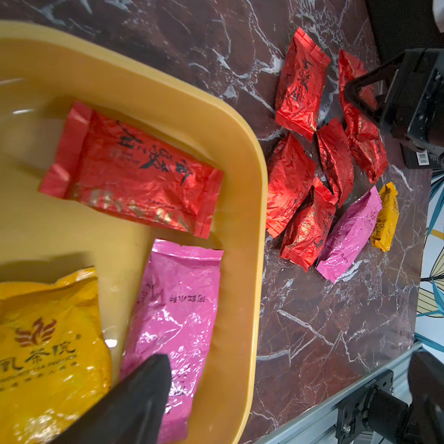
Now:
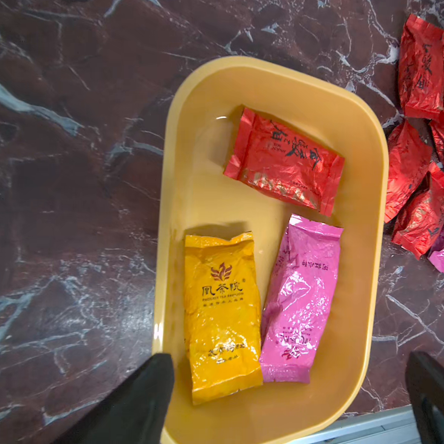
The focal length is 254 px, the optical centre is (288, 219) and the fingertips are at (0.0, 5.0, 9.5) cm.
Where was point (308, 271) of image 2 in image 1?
[178, 307]
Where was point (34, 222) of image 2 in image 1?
out of view
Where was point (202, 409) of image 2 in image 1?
out of view
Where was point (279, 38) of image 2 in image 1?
[133, 18]
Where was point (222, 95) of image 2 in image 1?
[25, 78]
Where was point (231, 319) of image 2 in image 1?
[53, 398]
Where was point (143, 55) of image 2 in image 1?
out of view
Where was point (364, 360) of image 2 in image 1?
[248, 393]
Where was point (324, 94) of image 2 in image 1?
[183, 96]
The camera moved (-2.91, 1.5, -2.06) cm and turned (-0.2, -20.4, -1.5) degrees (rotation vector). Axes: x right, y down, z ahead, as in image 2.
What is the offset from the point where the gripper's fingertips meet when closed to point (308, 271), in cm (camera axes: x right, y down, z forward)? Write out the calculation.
In image 1: (178, 307)
Lens distortion: small
Corrected for the turn = (178, 307) rotated by (0.2, 20.4, 1.5) degrees = (273, 297)
Disparity in x = 273 - 308 = -35 px
Pixels from centre = 273 - 288 = -15 px
Depth = (focal length * move right - pixels from centre * move ahead) / disparity = (254 * (-2.91) - (-15) * (-2.06)) / (-35) = (-739.14 - 30.9) / (-35) = -770.04 / (-35) = 22.0 cm
Right of the camera ≈ 1.7 cm
Down from the camera ≈ 4.2 cm
Offset = (right, down, depth) - fingertips = (1.7, 4.2, 22.0) - (0.0, 5.0, 9.5) = (1.7, -0.8, 12.5) cm
Between the fingers? no
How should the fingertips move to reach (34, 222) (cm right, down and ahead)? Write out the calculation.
In image 1: out of view, so can't triangulate
Depth by eye ≈ 16.8 cm
Right of the camera = (x - centre x) * depth / focal length = (34 - 288) * 16.8 / 254 = -16.8 cm
Down from the camera = (y - centre y) * depth / focal length = (222 - 219) * 16.8 / 254 = 0.2 cm
Offset = (right, down, depth) - fingertips = (-16.8, 0.2, 16.8) - (0.0, 5.0, 9.5) = (-16.8, -4.8, 7.3) cm
Between the fingers? no
